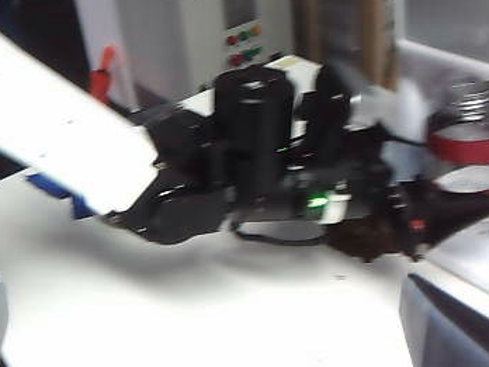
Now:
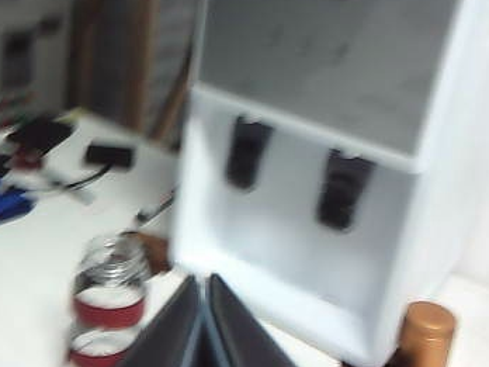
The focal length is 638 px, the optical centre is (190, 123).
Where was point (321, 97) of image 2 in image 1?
out of view
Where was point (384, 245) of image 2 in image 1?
out of view
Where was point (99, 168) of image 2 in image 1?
hidden
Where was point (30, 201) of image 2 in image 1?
hidden
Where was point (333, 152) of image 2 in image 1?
out of view
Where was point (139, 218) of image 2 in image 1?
hidden
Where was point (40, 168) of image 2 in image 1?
hidden
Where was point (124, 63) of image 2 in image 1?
out of view
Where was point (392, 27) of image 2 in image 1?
out of view
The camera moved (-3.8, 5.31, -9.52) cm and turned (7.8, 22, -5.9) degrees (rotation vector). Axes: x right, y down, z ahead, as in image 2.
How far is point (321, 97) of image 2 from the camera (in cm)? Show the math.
In image 1: out of view, so can't triangulate
Estimated depth ≈ 55.3 cm
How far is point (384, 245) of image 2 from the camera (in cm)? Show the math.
In image 1: out of view, so can't triangulate
Estimated depth ≈ 58.7 cm
